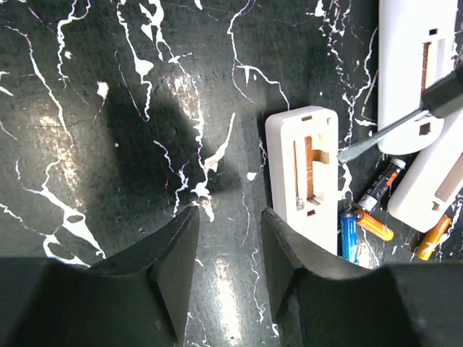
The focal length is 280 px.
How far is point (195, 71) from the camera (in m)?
0.138
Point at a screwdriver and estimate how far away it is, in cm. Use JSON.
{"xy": [443, 99], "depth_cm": 10.3}
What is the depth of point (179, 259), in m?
0.095
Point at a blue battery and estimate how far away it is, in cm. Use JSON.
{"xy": [348, 216], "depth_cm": 20.1}
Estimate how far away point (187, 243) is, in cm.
11.0
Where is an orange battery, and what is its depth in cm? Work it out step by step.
Location: (432, 236)
Edges: (421, 258), (445, 215)
Size in the image = sqrt((445 - 421)^2 + (258 - 215)^2) = 49 px
Real size ≈ 4.3 cm
Depth = focal length * real size / size in the image = 280 * 4.3 / 49 = 24.6 cm
